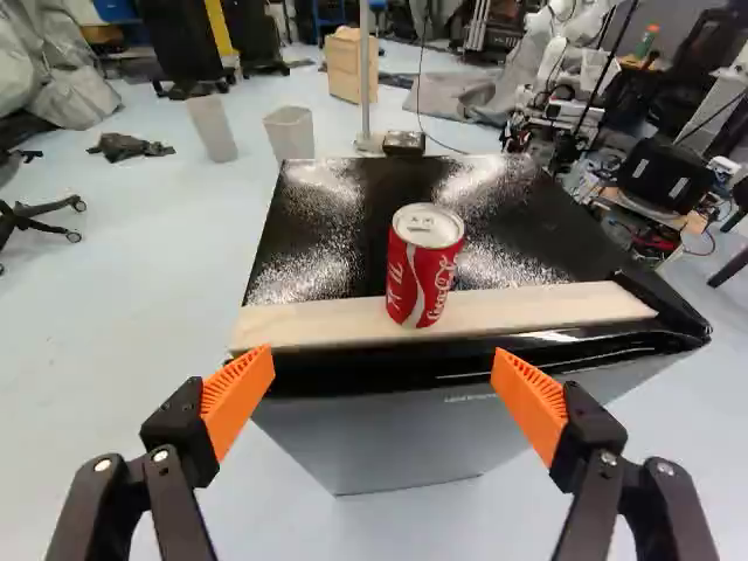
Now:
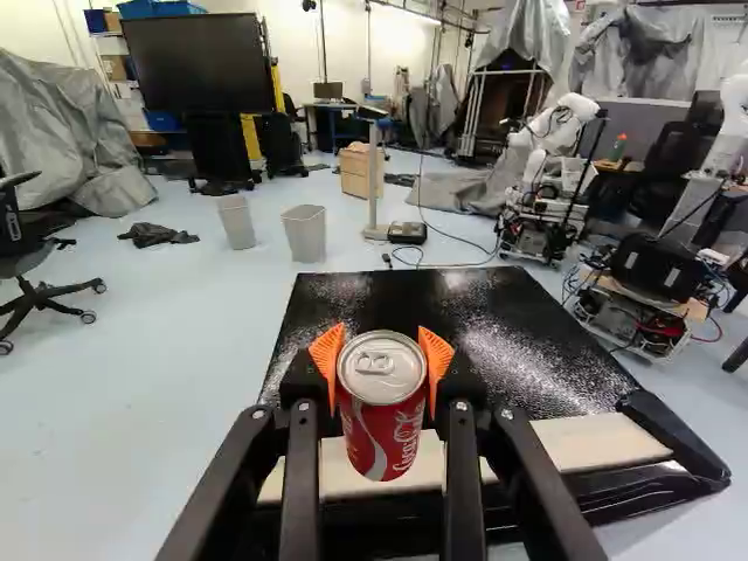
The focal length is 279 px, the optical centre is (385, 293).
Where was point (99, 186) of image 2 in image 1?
[56, 93]
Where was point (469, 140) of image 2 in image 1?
[478, 29]
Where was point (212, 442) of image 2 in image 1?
[220, 347]
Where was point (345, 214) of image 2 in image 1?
[334, 121]
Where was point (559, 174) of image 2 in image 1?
[577, 71]
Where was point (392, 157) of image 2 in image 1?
[387, 51]
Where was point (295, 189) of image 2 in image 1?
[275, 91]
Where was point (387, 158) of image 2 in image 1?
[381, 52]
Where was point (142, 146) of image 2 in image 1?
[95, 43]
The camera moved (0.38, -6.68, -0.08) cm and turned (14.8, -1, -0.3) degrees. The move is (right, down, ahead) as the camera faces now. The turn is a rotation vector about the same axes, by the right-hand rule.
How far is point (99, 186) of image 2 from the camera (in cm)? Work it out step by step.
In image 1: (56, 93)
Lens distortion: too large to triangulate
Estimated depth ≈ 295.8 cm
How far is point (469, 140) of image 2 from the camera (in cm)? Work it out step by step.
In image 1: (478, 29)
Lens distortion: small
Corrected for the turn = (478, 29) rotated by (-14.8, 1, 0.3) degrees = (468, 140)
Disparity in x = 468 - 469 = -1 px, too small to triangulate
Estimated depth ≈ 510.5 cm
